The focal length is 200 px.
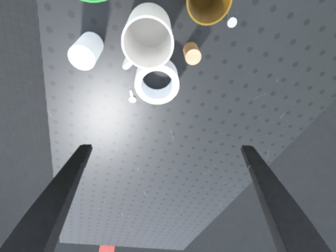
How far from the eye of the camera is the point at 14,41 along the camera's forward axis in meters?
1.063

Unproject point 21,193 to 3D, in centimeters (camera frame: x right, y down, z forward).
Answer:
(-149.5, 69.2, 201.5)

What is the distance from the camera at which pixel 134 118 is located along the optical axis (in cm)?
58.5

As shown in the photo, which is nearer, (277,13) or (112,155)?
(277,13)

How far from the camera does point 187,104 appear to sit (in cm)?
55.9

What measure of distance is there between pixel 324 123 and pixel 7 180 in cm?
279.8

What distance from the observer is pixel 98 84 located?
50.7 cm

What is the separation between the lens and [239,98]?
55.5cm

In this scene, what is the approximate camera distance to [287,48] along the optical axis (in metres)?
0.467

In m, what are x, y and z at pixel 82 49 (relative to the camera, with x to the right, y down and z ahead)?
(-0.160, -0.142, 0.369)

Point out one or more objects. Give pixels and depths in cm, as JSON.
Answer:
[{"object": "coin", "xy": [231, 22], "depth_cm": 42.4}, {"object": "mug", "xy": [147, 37], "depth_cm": 43.4}, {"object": "cylinder", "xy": [191, 53], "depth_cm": 41.8}, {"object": "key", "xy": [132, 97], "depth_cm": 53.4}]

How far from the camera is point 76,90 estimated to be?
51.6cm

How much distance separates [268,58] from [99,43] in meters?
0.395

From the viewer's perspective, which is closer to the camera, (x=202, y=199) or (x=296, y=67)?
(x=296, y=67)

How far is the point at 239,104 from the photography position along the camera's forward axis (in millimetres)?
569

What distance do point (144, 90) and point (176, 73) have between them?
3.56 inches

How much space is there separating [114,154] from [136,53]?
39.7 cm

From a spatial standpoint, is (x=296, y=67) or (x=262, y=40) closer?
(x=262, y=40)
